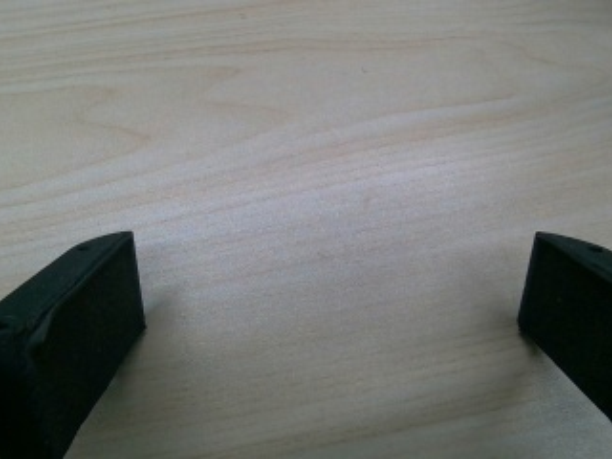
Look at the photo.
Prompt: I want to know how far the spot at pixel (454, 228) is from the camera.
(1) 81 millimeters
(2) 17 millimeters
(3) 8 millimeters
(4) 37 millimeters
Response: (1)

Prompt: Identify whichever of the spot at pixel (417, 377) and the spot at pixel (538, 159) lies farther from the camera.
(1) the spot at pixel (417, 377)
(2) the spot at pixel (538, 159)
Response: (2)

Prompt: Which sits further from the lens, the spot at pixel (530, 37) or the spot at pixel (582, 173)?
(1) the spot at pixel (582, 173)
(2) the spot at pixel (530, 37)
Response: (2)

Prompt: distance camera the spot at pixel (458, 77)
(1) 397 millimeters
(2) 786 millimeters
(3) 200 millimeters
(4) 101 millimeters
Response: (4)

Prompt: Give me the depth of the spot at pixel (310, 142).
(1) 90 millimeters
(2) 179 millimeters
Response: (1)

